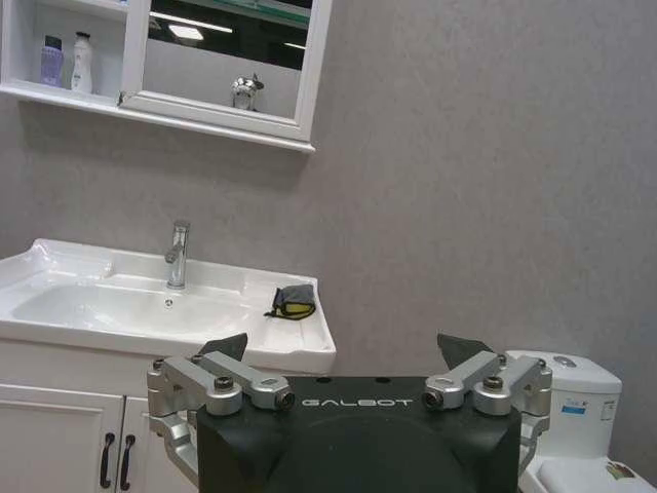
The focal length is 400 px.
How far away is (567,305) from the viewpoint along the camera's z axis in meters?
1.213

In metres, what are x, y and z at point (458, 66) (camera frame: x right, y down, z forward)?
(0.343, -0.459, 1.004)

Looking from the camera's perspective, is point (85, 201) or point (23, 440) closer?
point (23, 440)

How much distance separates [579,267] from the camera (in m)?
1.186

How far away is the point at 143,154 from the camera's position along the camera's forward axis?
3.314ft

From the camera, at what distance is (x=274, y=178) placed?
1036mm

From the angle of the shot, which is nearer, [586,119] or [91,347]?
[91,347]

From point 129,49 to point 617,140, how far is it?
1.280m

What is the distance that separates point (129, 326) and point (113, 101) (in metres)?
0.513

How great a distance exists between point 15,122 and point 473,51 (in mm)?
1134

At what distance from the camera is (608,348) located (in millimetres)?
1262

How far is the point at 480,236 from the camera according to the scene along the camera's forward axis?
1126mm

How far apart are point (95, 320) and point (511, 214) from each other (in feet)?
3.526

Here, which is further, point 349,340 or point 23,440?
point 349,340

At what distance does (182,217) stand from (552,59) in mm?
1048

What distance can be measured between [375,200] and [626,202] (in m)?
0.752

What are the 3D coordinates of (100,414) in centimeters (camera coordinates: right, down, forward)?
(-38.2, 28.6, 68.7)

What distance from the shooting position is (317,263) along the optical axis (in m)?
1.107

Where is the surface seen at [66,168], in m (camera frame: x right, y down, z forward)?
(-0.639, -0.199, 0.997)

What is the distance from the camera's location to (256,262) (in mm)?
1098

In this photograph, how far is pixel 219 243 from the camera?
1.078m
